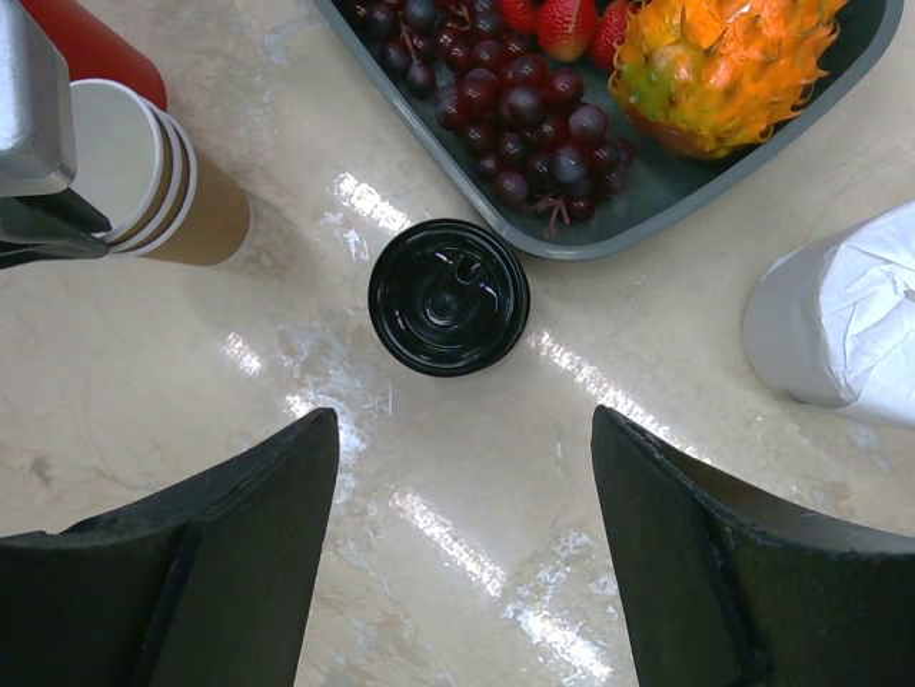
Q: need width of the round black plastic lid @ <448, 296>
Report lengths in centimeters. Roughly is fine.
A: ~9 cm
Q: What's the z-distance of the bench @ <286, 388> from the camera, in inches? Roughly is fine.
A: ~15 in
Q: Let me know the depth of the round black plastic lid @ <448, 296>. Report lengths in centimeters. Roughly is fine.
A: ~34 cm
